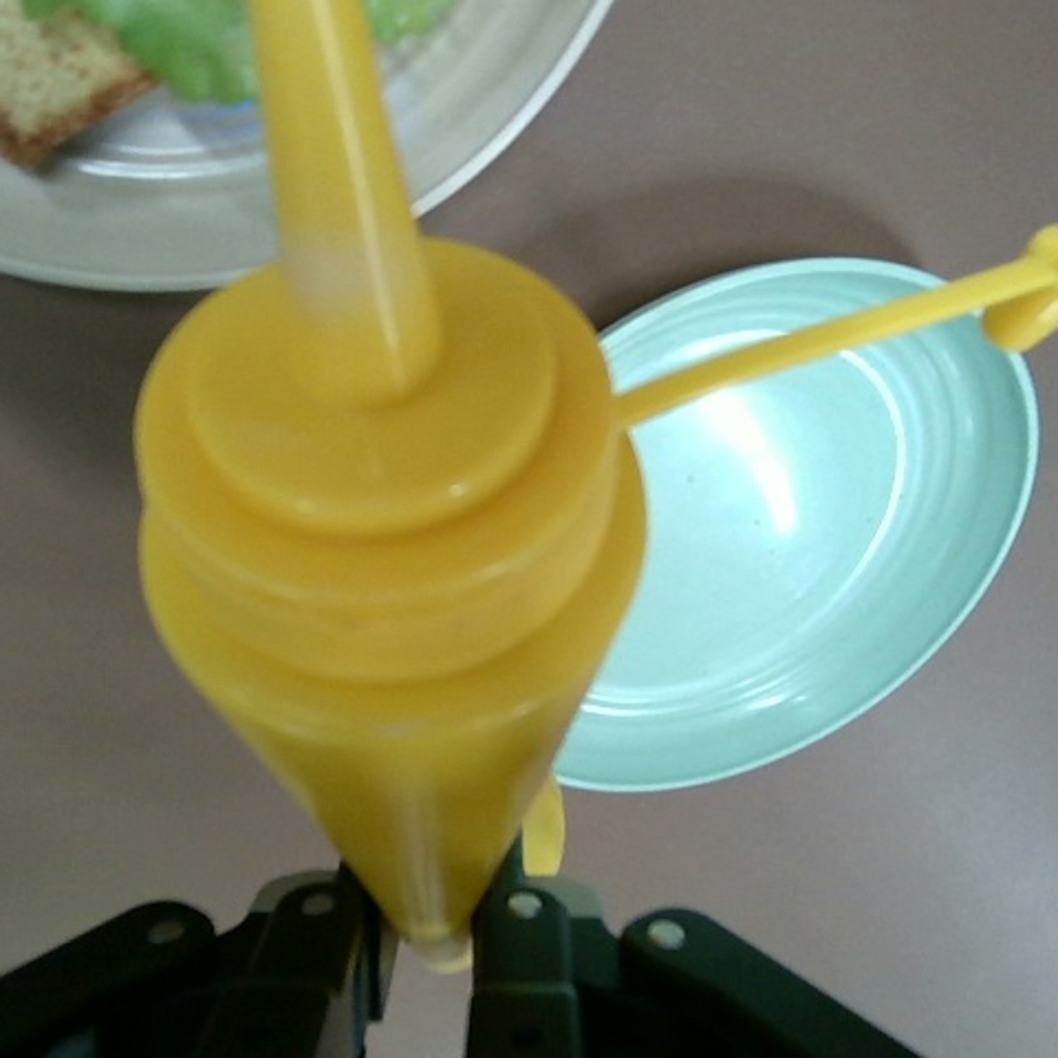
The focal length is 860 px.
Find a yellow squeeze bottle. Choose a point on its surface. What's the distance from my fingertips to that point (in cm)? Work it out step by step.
Where the fingertips would meet: at (447, 843), depth ~ 16.4 cm
Yellow squeeze bottle: at (393, 527), depth ~ 6.6 cm
Ahead = object depth - fingertip depth = 6.6 - 16.4 = -9.8 cm
Right of the fingertips ~ 0.2 cm
Down from the fingertips ~ -6.0 cm
Straight-line distance = sqrt(ahead**2 + right**2 + down**2) = sqrt((-9.8)**2 + 0.2**2 + (-6.0)**2) = 11.5 cm
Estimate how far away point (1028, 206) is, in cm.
24.8
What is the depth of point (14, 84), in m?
0.154
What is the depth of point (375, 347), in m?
0.065
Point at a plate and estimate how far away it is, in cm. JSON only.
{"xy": [838, 501], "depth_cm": 28.7}
